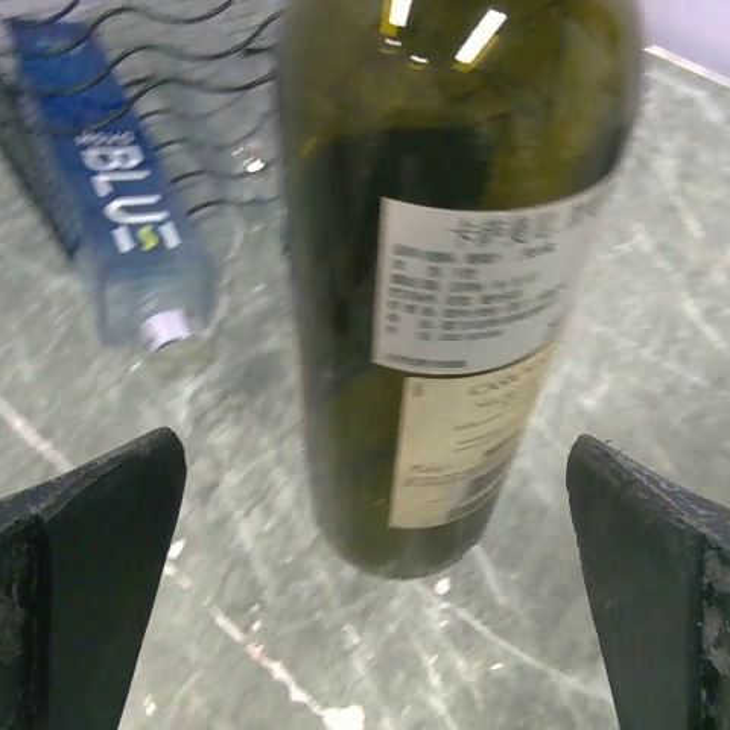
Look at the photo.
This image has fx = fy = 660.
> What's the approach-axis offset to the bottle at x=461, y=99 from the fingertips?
2.1 centimeters
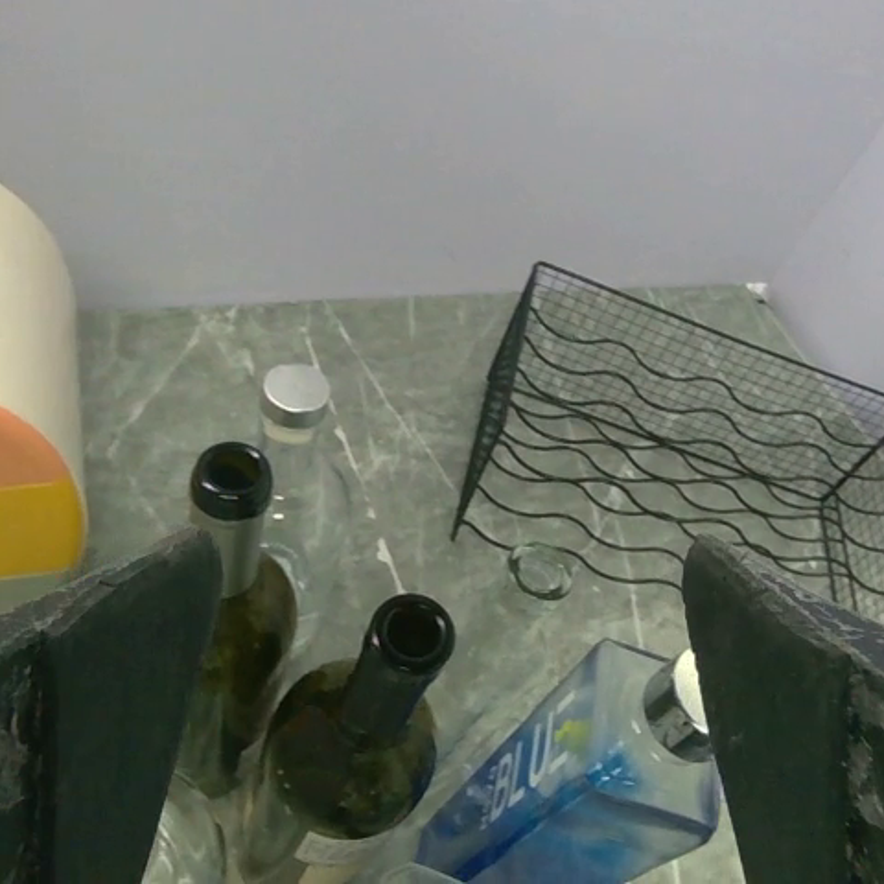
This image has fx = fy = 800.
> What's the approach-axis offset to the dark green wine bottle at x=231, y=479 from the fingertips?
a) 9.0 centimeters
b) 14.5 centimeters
a
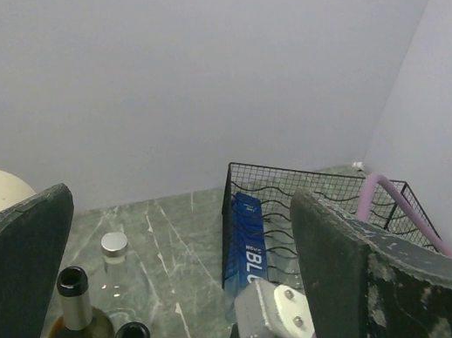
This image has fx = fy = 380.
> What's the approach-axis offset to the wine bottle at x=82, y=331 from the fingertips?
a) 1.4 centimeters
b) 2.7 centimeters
a
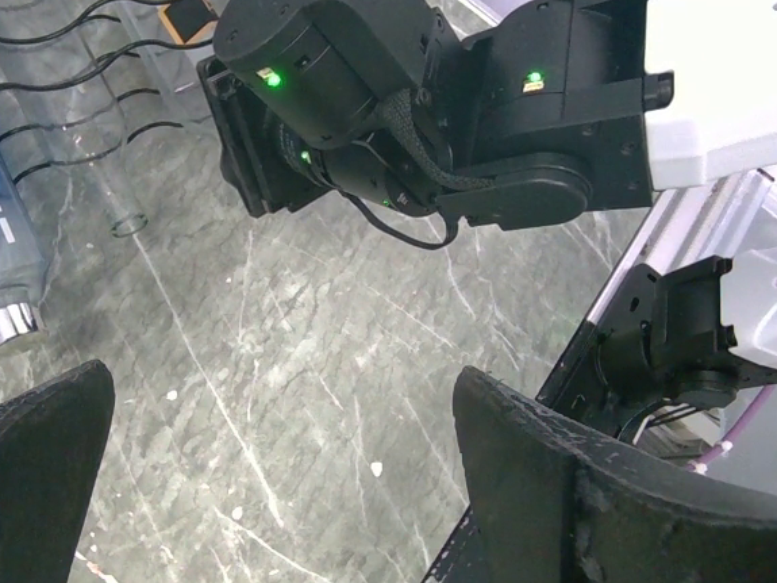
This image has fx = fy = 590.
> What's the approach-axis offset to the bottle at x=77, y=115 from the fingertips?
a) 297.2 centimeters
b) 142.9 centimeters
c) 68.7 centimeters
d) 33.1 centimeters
d
